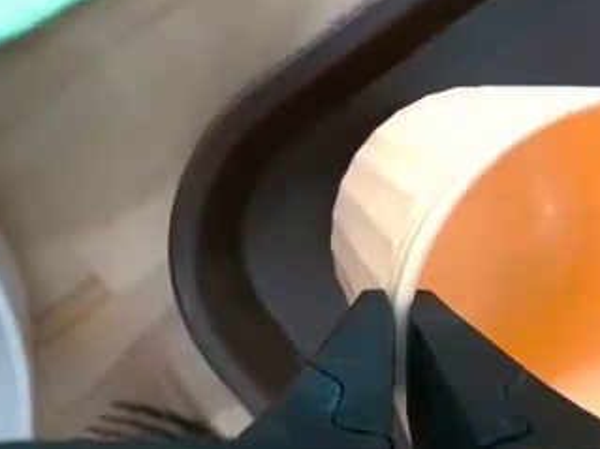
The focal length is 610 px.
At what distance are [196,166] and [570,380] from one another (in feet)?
0.40

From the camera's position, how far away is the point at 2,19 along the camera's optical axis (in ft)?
0.54

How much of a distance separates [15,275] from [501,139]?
6.29 inches

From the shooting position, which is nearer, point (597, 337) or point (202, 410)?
point (597, 337)

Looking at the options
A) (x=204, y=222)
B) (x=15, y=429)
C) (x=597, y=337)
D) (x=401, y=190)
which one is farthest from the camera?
(x=15, y=429)

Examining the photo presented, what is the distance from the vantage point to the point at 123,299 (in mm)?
216

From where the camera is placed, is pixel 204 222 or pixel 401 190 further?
pixel 204 222

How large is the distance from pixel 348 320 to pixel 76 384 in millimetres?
160

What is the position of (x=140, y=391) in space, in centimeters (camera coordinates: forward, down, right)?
(22.2, 6.0, -5.6)

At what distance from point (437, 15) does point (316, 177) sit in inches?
2.58

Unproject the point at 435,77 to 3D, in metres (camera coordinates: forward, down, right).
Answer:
(0.202, -0.050, 0.046)

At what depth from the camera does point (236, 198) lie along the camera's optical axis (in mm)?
202

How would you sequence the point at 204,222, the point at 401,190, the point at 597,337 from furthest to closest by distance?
the point at 204,222 → the point at 597,337 → the point at 401,190

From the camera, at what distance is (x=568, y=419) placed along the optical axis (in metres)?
0.06

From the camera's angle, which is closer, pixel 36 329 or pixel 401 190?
pixel 401 190

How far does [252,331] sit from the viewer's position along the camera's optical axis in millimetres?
208

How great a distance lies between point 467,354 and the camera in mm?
78

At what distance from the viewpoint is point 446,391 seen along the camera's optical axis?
0.233ft

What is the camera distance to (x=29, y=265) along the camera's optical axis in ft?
0.69

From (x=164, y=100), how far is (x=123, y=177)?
2.9 centimetres

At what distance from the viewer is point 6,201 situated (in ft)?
0.68

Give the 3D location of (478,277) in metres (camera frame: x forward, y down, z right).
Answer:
(0.180, 0.016, 0.054)

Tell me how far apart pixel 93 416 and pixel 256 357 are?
0.217 feet
